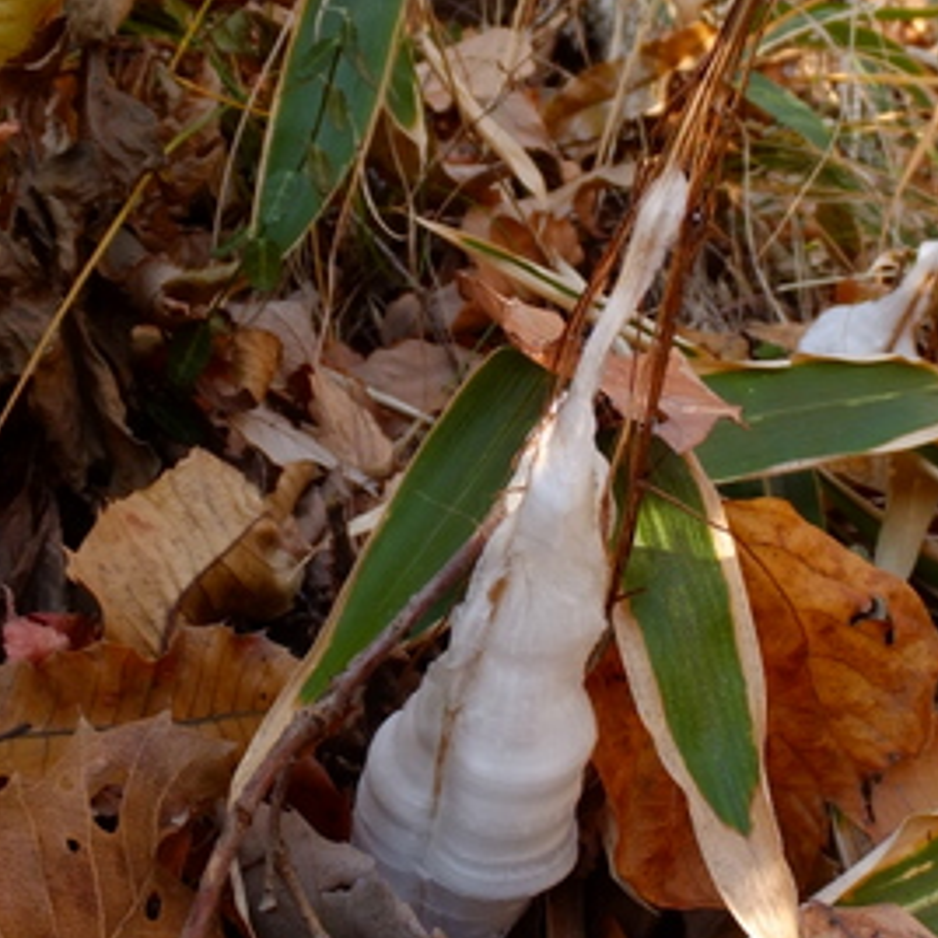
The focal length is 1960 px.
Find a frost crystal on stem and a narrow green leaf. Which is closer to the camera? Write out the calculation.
Frost crystal on stem: pixel (516, 670), depth ≈ 37.7 cm
Narrow green leaf: pixel (694, 638), depth ≈ 41.5 cm
Compare the depths: 37.7 < 41.5
Closer: frost crystal on stem
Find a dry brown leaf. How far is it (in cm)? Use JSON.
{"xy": [831, 666], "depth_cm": 44.4}
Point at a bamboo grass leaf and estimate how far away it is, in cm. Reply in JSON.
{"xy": [330, 82], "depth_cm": 53.3}
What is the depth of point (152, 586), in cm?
44.8
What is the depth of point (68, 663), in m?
0.418
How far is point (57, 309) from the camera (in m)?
0.477
